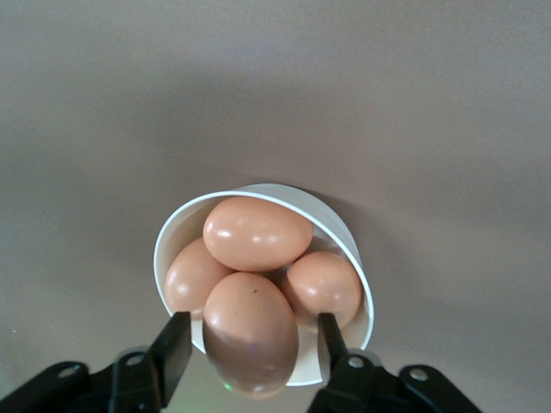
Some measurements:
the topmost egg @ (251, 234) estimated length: 5 cm
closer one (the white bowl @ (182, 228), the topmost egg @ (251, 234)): The topmost egg
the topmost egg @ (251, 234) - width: 4 cm
